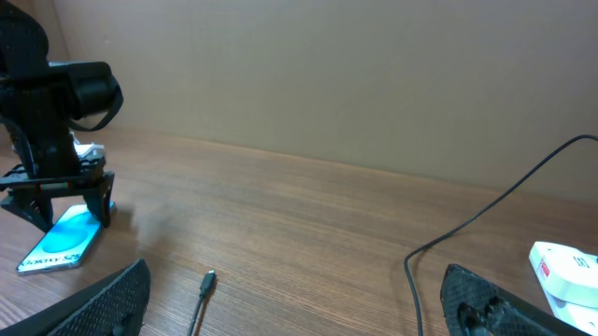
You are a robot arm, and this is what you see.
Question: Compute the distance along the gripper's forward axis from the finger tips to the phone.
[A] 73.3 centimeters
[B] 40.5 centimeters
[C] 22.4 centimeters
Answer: C

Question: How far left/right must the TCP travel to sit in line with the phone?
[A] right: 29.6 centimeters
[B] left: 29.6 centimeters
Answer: B

